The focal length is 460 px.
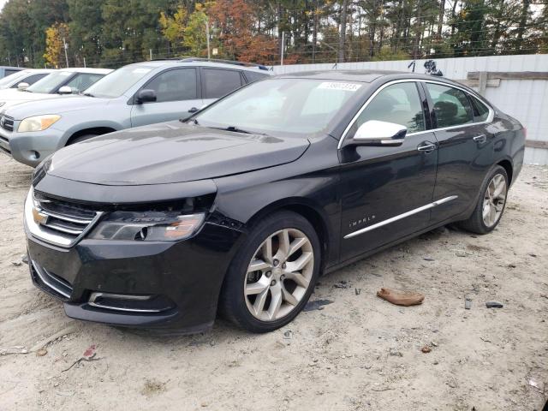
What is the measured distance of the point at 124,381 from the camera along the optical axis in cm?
244

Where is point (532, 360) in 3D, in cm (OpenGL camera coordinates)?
(154, -92, -276)

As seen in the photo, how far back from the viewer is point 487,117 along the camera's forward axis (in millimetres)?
4730

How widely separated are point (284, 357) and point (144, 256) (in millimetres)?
1019

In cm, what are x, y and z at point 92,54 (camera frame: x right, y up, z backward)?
(-2443, 2029, -6194)

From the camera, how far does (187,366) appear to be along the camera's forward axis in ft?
8.52

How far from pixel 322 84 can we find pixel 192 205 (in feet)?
5.78

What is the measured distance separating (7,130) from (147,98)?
1.91 metres

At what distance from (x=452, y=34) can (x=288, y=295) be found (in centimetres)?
2116

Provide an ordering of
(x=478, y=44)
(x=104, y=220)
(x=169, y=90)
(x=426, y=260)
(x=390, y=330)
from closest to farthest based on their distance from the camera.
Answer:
(x=104, y=220)
(x=390, y=330)
(x=426, y=260)
(x=169, y=90)
(x=478, y=44)

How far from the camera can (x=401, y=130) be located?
10.1 ft

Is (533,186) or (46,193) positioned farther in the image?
(533,186)

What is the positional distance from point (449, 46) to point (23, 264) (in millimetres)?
20580

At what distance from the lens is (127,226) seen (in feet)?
7.79

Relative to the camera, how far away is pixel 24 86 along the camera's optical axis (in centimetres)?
1069

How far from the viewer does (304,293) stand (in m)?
3.06

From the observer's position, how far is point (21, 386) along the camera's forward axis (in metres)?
2.38

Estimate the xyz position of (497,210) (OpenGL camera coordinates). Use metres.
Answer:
(2.46, -0.05, -5.07)

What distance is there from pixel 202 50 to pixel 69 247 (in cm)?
3261

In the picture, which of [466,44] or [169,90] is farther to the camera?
[466,44]

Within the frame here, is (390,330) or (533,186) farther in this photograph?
(533,186)

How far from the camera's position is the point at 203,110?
4.11 metres

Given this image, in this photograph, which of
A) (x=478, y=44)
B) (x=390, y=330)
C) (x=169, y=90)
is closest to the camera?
(x=390, y=330)
